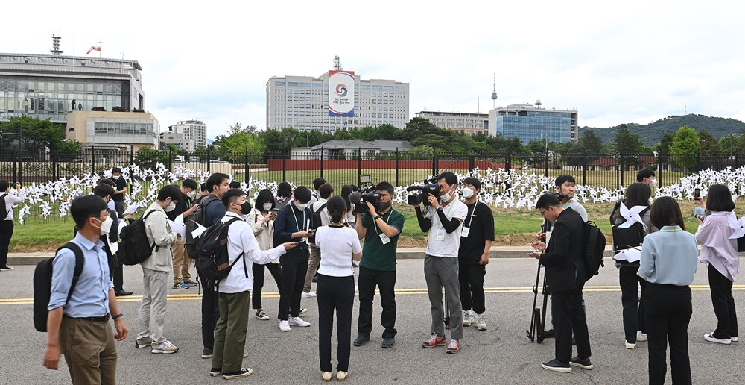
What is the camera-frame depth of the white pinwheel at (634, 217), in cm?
629.7
